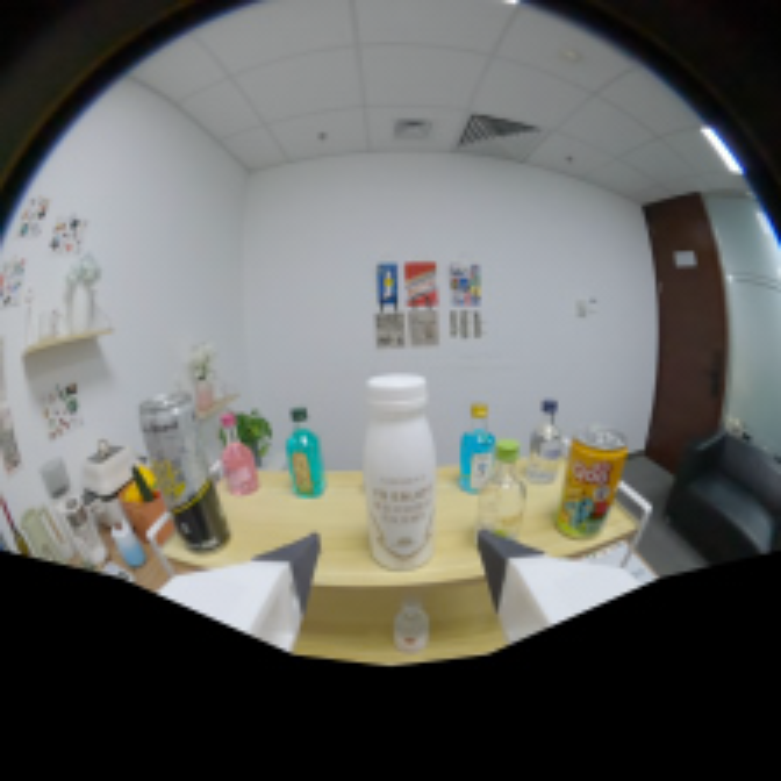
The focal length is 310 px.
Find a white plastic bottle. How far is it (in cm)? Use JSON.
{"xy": [399, 458], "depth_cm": 19.1}
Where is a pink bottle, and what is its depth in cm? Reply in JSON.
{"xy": [238, 468], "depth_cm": 31.6}
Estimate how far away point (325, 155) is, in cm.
167.6
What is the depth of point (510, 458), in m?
0.208
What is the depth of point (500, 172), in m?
1.722
